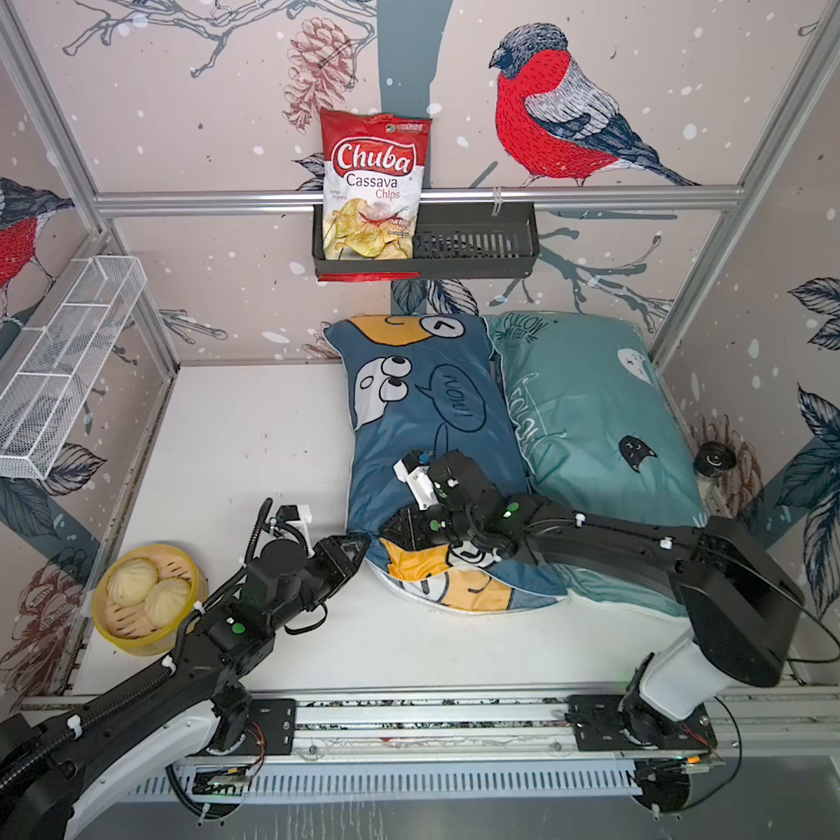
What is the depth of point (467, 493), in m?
0.657
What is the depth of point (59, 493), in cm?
87.6
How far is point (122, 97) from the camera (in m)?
0.827
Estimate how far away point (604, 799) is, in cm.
70.2
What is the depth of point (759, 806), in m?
0.686
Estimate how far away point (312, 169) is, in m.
0.944
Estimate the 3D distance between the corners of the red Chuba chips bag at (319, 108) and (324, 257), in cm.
23.5
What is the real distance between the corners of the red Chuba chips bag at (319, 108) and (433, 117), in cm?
19.2
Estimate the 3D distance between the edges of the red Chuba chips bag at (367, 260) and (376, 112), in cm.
23.8
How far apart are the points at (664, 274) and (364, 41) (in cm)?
75.4
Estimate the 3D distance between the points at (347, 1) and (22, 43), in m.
0.485
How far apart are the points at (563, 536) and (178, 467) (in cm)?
79.7
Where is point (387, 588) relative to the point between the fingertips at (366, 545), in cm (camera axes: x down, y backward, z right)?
7.7, -2.2, 3.3
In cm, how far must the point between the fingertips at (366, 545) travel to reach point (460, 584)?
18.3
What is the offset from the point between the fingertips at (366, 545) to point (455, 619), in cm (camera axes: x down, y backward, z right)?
13.5, -4.0, 14.7
